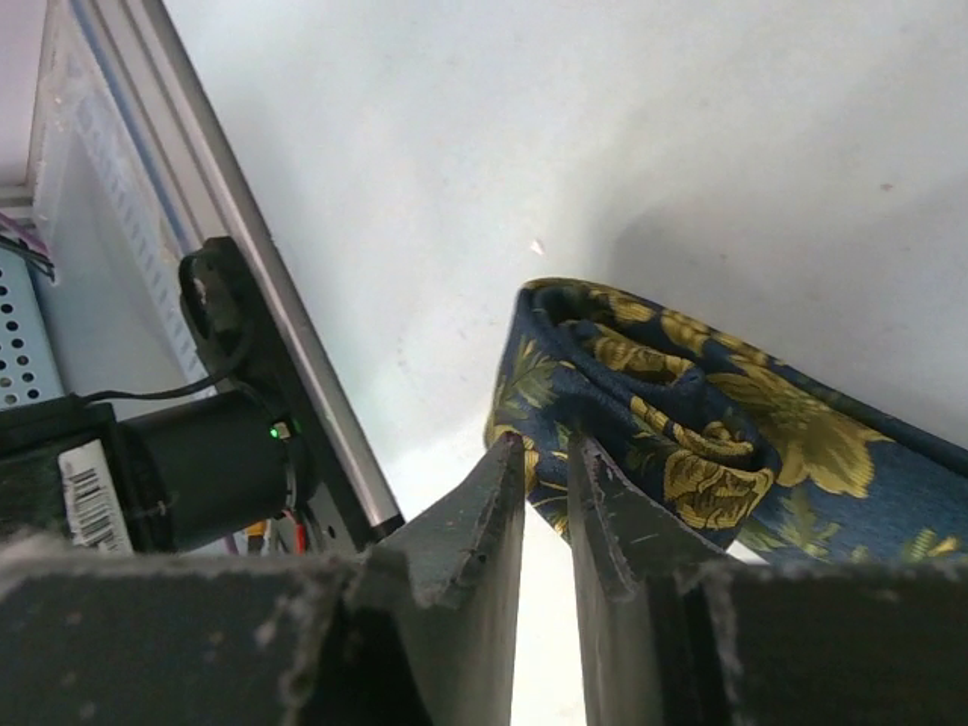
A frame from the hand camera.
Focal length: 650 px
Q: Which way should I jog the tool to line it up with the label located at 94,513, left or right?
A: left
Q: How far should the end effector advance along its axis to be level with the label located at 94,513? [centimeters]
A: 2.0 centimeters
